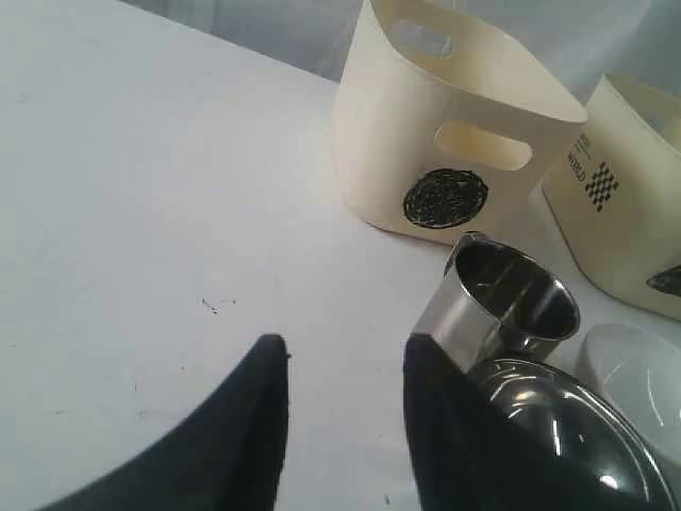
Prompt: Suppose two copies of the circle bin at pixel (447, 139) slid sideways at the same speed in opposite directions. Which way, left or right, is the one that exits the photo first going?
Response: Right.

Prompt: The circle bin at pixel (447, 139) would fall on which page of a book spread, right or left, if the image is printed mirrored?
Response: Left.

